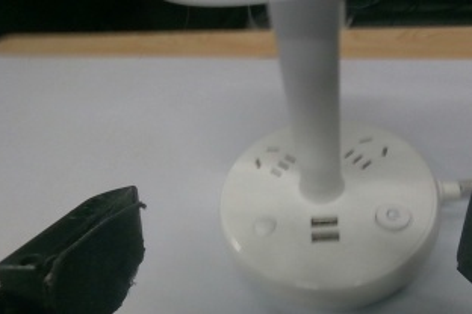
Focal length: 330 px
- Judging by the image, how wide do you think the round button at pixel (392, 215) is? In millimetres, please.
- Roughly 16 millimetres.
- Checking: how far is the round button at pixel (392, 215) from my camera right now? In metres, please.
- Maybe 0.160 metres.
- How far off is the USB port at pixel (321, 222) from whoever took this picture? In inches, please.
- The camera is 6.5 inches from the USB port at pixel (321, 222).
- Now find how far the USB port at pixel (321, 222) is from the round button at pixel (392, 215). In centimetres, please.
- Around 3.5 centimetres, point to point.
